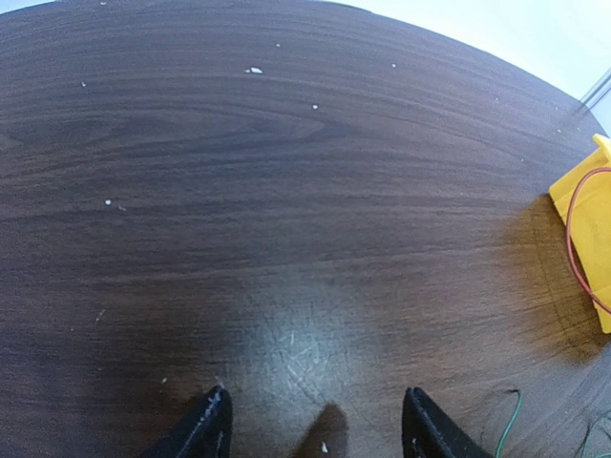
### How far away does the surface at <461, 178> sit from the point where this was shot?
Maybe 21.6 centimeters.

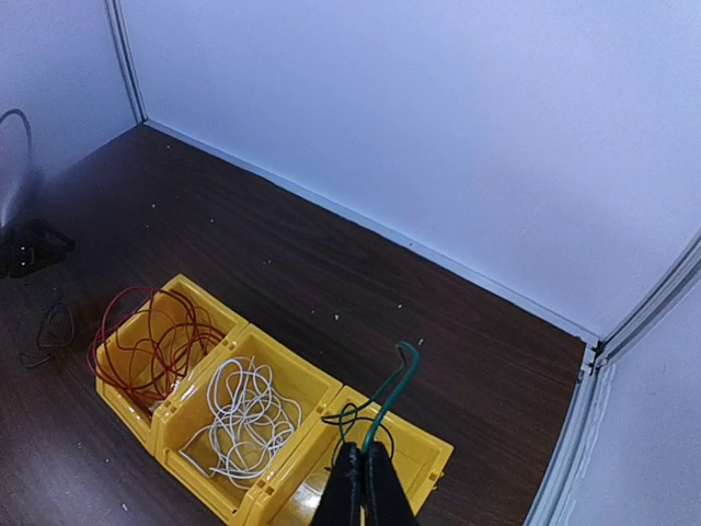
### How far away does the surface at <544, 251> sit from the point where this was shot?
Maybe 45.7 centimeters.

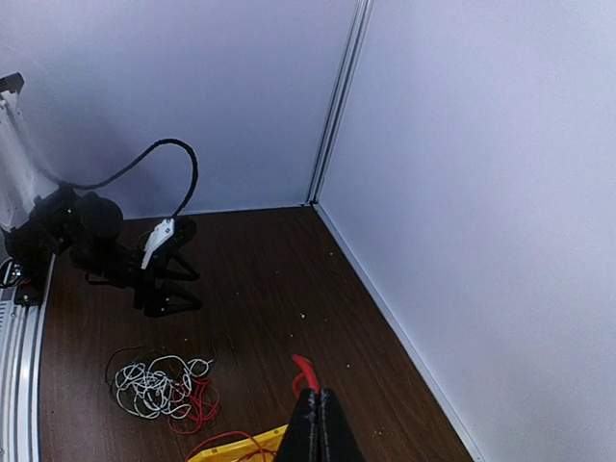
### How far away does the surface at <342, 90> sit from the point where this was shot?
Maybe 80.5 centimeters.

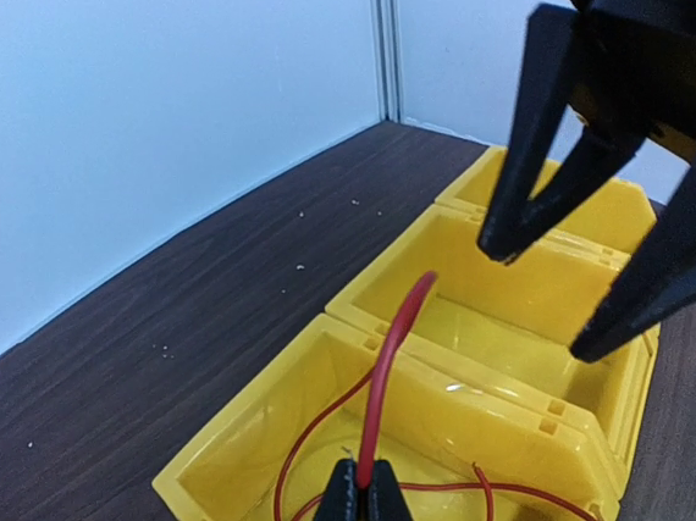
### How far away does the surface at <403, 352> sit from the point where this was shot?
Maybe 18.3 centimeters.

